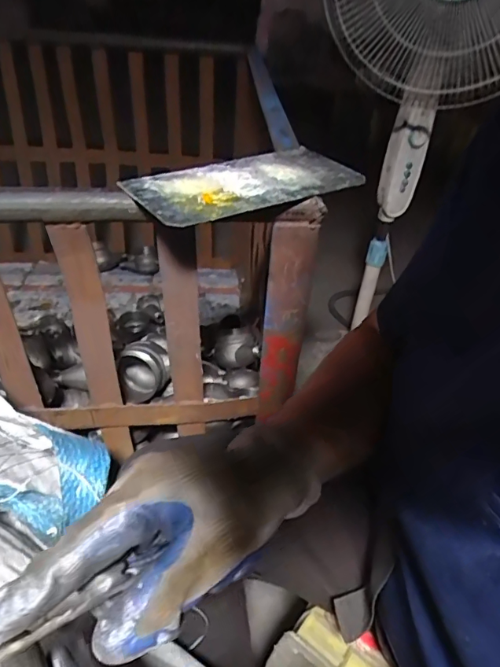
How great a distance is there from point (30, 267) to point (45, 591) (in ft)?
5.033

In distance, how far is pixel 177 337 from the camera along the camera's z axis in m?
0.560

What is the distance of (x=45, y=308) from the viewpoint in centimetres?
137.3

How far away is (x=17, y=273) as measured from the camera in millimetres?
1514

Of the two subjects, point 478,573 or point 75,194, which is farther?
point 75,194

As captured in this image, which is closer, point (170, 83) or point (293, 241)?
point (293, 241)

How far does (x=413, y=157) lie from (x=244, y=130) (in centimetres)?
56.8

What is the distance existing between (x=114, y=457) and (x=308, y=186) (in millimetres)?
472

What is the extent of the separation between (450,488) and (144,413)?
462mm

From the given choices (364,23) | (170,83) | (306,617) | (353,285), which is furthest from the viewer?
(353,285)

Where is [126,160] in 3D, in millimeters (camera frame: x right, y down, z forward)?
(-381, -533, 1451)

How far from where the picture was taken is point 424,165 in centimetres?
99.0

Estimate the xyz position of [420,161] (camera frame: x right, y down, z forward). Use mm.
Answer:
(352, -353, 971)

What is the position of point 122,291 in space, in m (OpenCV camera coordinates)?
(-0.395, -0.130, 1.458)

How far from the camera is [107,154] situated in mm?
1386

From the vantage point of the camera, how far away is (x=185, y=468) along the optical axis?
0.754ft

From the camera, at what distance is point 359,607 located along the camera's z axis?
1.238 feet

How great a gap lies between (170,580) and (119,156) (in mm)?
1420

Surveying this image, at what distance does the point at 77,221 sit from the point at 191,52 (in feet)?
3.218

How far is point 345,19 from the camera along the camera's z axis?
0.763 meters

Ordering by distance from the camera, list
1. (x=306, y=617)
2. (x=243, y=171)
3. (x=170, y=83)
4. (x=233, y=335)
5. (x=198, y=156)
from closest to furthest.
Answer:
1. (x=306, y=617)
2. (x=243, y=171)
3. (x=233, y=335)
4. (x=170, y=83)
5. (x=198, y=156)

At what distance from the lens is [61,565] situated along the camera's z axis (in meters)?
0.197

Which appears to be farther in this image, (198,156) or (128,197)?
(198,156)
